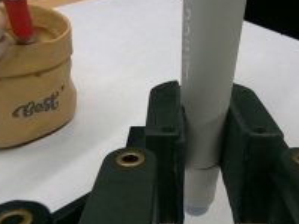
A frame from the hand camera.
<question>Measure how much further back the bear pot at <11, 91> is relative to the white pen at <211, 71>.</question>
<answer>12.6 cm</answer>
<question>How much farther than the spot at pixel <14, 182> is the spot at pixel <162, 44> from the camera?</question>
<answer>17.8 cm</answer>
<question>Camera distance of the spot at pixel <39, 96>?</question>
<answer>22.6 cm</answer>
<question>Does the spot at pixel <170, 128> appear deeper in the image than the spot at pixel <68, 200>?</question>
<answer>nope</answer>
<question>Q: distance between the bear pot at <11, 91> and the spot at pixel <162, 122>?</question>
<answer>15.6 cm</answer>
<question>Report the depth value at the spot at pixel <168, 41>.</question>
<answer>40.4 cm</answer>
<question>What depth would a depth sensor at the camera report for the spot at pixel <162, 122>?</question>
<answer>8.6 cm</answer>
